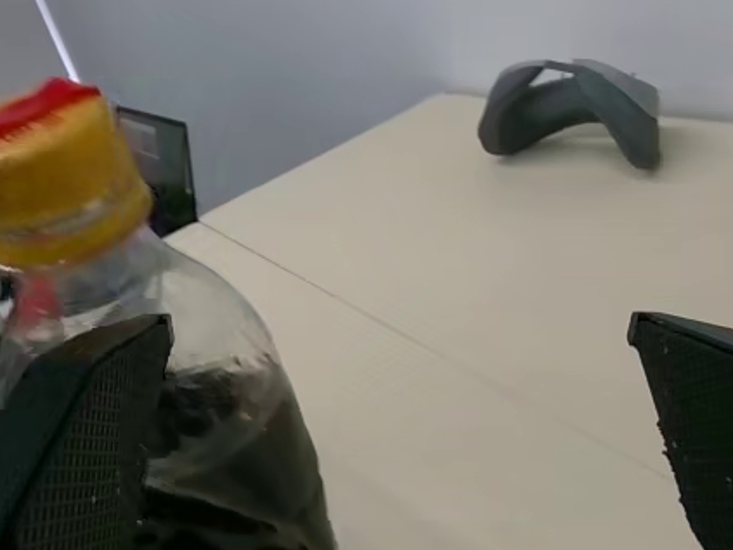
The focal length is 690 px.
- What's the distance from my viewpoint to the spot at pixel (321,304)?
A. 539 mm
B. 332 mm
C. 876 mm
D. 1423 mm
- A
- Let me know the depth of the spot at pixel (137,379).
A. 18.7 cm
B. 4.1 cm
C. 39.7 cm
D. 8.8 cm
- D
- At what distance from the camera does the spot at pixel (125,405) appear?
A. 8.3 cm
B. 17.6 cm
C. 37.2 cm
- A
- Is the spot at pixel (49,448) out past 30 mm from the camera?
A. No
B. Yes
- B
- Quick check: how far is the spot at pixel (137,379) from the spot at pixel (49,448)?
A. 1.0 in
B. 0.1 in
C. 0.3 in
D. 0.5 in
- A
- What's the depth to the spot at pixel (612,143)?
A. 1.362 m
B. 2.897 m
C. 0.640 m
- C
